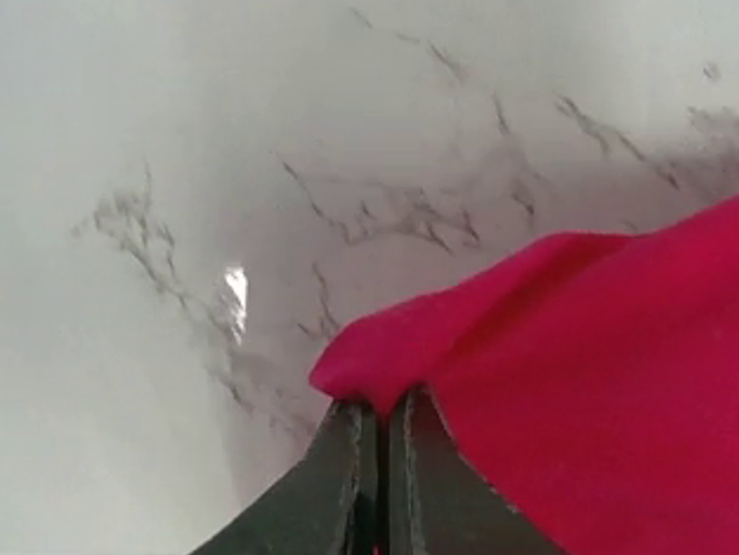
distance camera the spot at pixel 178,534
A rough figure will do.
Approximately 206 mm
What is the depth value of the spot at pixel 581,57? A rough figure will do.
Approximately 192 mm
Tell me the distance from the viewpoint to the spot at pixel 310,301. A rough figure will do.
Approximately 198 mm
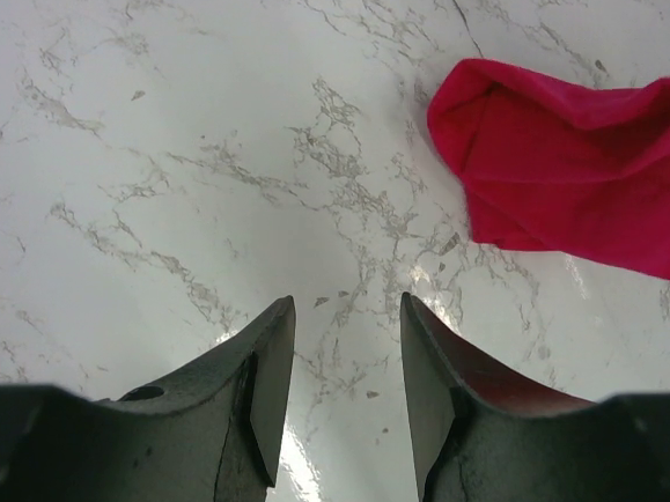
distance camera the spot at pixel 10,224
A rough figure will do.
Approximately 359 mm
What is the depth value of the spot at pixel 9,106? A rough figure will do.
Approximately 363 mm
Tell me the distance from the viewpoint to the spot at pixel 174,384. A rough figure will do.
Approximately 80 mm
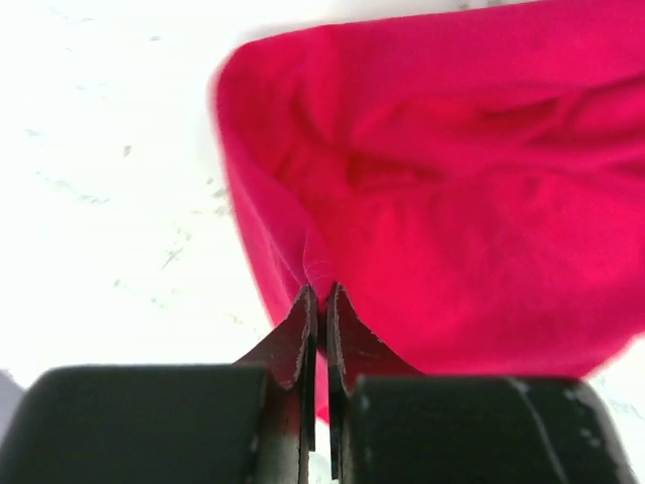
distance camera the spot at pixel 473,179
A rough figure will do.
Approximately 236 mm
What is the depth value of the spot at pixel 28,190? A rough figure will do.
Approximately 306 mm
Tell me the distance from the viewpoint to the spot at pixel 5,371. A rough figure will do.
Approximately 398 mm
